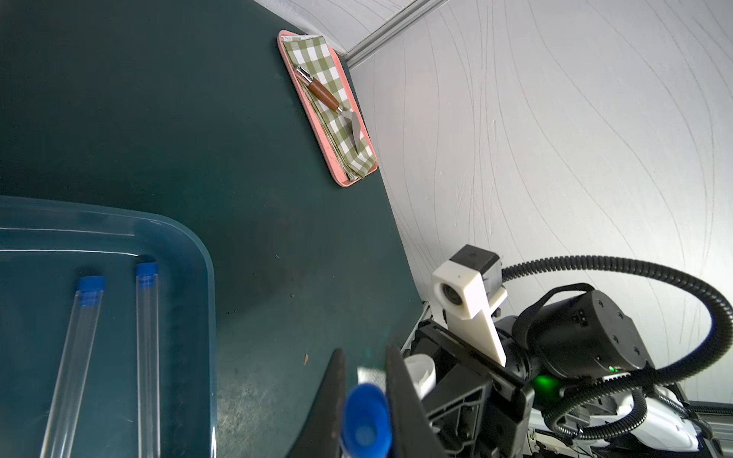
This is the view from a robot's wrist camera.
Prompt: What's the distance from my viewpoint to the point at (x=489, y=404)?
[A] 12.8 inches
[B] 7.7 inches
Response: [B]

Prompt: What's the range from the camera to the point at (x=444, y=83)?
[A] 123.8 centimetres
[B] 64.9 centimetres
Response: [B]

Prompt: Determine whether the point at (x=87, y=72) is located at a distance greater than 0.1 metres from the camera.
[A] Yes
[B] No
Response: [A]

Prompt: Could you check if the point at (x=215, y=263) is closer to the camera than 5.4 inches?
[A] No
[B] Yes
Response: [A]

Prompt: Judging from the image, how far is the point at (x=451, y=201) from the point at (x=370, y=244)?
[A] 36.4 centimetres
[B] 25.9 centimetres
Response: [B]

